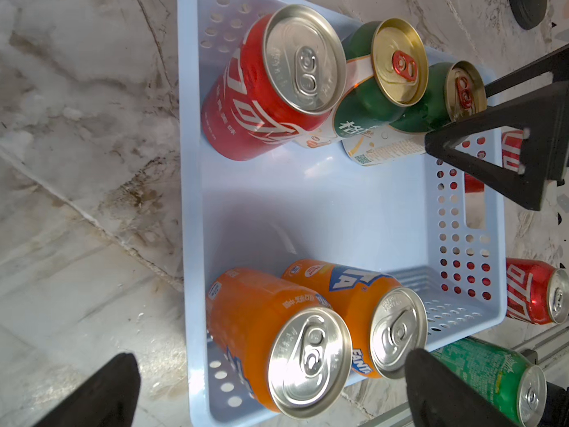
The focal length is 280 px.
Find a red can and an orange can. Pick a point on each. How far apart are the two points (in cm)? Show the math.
Red can: pixel (277, 90), depth ≈ 14.0 cm
Orange can: pixel (279, 334), depth ≈ 14.0 cm
Difference across the image ≈ 11.5 cm
Depth difference = 14.0 - 14.0 = 0.0 cm
Total distance = sqrt(difference across the image^2 + depth difference^2) = sqrt(11.5^2 + 0.0^2) = 11.5 cm
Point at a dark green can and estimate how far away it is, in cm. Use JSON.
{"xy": [498, 373], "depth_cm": 26.4}
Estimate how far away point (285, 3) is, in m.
0.18
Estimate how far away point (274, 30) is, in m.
0.14
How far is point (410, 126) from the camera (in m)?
0.22
